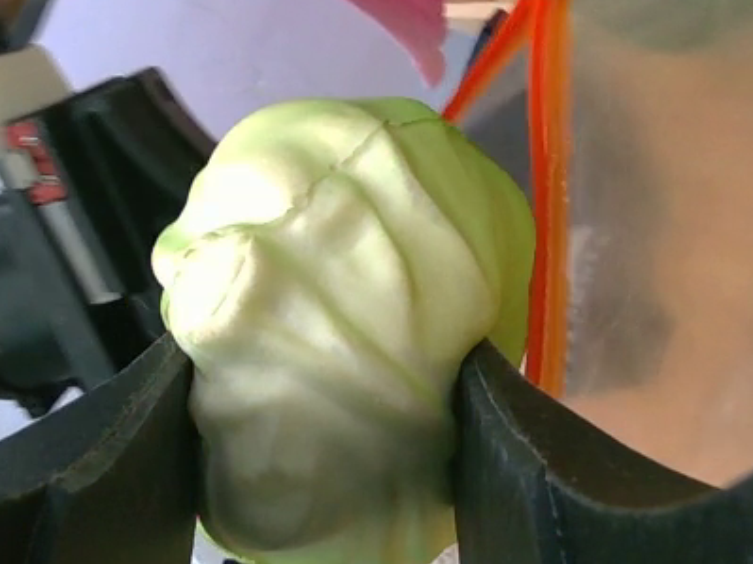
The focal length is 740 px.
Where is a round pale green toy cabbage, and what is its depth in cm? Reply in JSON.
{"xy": [346, 248], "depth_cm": 11.5}
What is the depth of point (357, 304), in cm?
11.3
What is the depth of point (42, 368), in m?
0.208
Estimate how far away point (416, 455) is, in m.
0.116
